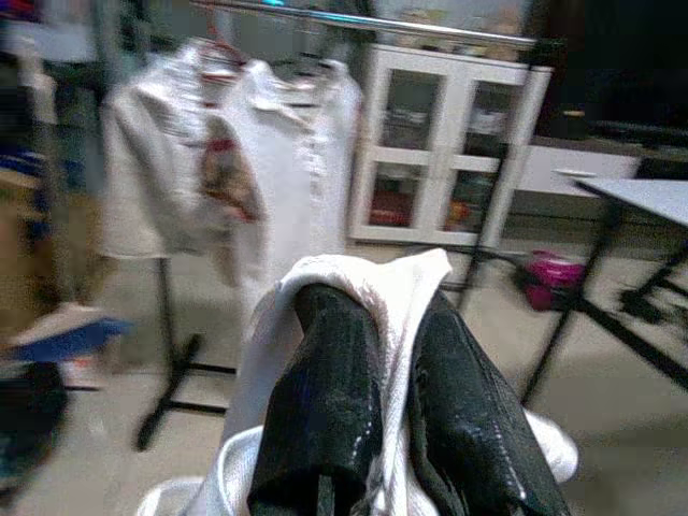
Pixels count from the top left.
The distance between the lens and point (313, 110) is 816 millimeters.
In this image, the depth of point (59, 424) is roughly 877 millimeters.
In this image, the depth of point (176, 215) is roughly 814 millimeters.
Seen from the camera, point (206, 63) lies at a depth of 779 millimeters.
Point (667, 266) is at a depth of 807 millimeters.
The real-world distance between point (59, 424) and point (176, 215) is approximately 502 millimeters.
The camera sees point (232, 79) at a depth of 819 millimeters.
